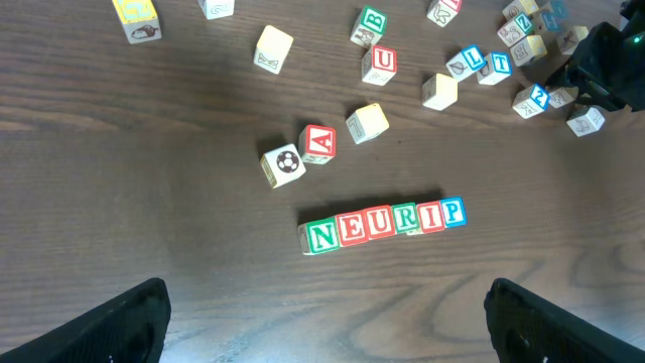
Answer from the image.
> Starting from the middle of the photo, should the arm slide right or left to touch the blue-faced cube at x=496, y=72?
right
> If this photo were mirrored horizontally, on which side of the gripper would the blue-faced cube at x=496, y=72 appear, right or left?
left
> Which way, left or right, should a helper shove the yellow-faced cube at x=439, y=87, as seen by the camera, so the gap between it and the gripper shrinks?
left
